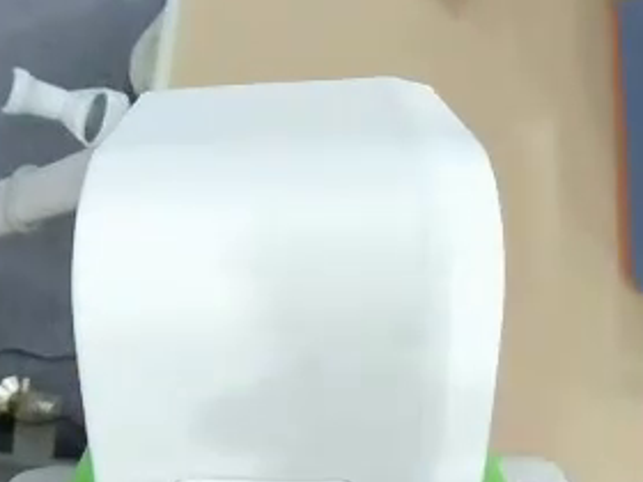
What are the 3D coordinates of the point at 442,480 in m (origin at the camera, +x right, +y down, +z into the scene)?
(0.015, 0.029, 0.096)

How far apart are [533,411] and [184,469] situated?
47.0 cm

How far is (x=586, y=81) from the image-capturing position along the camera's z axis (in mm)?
624

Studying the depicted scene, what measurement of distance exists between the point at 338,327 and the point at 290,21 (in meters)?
0.35

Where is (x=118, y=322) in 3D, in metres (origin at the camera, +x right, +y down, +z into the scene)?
(-0.022, 0.009, 0.089)

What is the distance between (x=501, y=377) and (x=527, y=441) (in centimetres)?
5.3

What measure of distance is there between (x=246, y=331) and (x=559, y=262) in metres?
0.51

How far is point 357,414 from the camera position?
93 mm

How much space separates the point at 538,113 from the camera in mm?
568

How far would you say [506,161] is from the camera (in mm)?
532

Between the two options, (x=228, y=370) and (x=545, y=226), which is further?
(x=545, y=226)

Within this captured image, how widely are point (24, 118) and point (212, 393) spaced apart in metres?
1.20

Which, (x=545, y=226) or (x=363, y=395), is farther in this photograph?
(x=545, y=226)

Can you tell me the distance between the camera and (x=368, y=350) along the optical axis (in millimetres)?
90

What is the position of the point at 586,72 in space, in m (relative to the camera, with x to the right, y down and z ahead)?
(0.211, -0.130, 0.626)

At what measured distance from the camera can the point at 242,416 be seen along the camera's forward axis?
0.303 ft

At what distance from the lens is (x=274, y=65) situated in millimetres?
406

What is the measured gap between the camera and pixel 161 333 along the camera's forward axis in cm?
8.9

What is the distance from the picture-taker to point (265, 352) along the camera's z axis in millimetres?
90

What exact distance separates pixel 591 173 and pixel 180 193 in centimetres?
57.1
